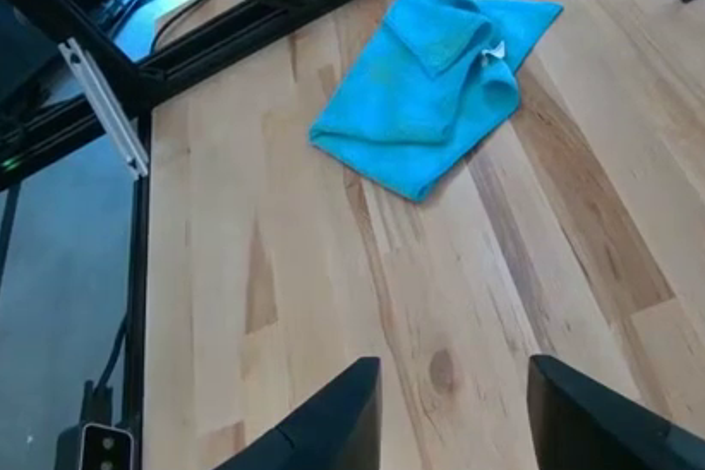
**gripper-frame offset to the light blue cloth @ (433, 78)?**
right by 1.0 centimeters, up by 5.5 centimeters, forward by 42.8 centimeters

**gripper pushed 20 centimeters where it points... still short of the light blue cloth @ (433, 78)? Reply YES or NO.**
YES

